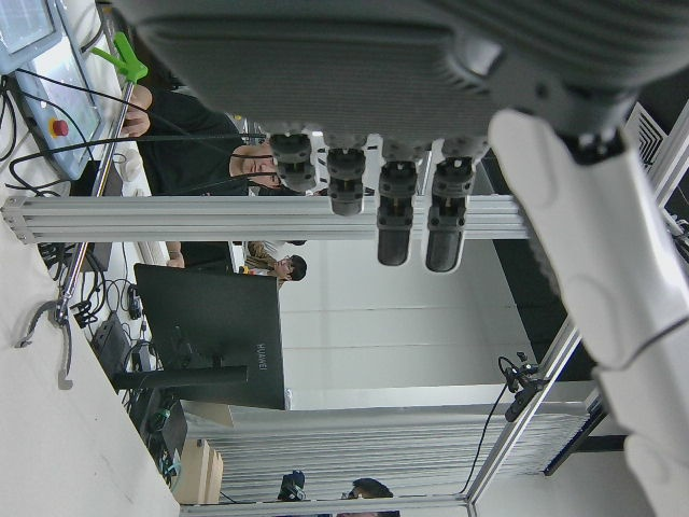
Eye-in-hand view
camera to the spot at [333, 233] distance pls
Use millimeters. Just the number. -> 708
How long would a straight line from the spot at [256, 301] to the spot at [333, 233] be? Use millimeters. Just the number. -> 478
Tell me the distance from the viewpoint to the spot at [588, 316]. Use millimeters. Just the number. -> 85
